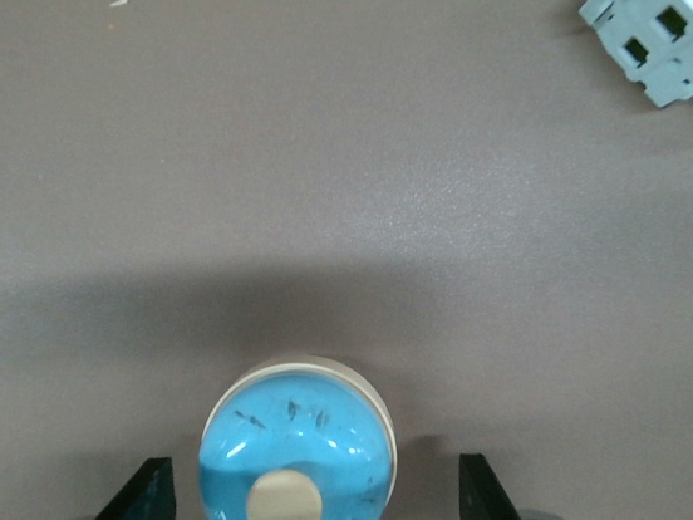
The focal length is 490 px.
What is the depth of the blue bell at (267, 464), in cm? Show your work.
Actual span: about 5.3 cm
Endpoints: (200, 464), (394, 464)
Span in pixels = 394 - 200 = 194 px
Distance from the camera = focal length * actual span / span in pixels = 490 * 5.3 / 194 = 13.4 cm
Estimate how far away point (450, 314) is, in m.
0.160
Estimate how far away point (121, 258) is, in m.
0.161
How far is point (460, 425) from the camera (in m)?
0.161
